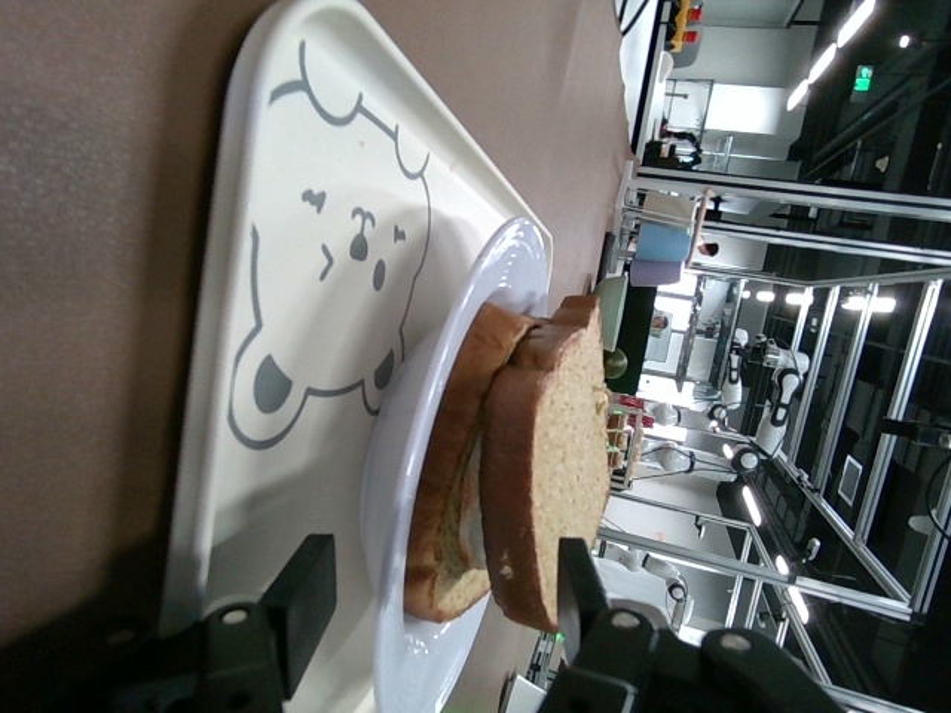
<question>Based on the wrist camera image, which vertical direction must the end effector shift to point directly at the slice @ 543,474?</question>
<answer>Up</answer>
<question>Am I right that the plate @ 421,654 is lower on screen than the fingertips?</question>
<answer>Yes</answer>
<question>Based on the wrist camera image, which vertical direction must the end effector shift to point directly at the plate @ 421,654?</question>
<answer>Down</answer>
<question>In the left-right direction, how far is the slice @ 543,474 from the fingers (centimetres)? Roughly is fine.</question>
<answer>Right: 3 cm</answer>
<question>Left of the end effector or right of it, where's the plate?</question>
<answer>Left</answer>
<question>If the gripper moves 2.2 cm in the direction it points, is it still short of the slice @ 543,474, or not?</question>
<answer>Yes</answer>
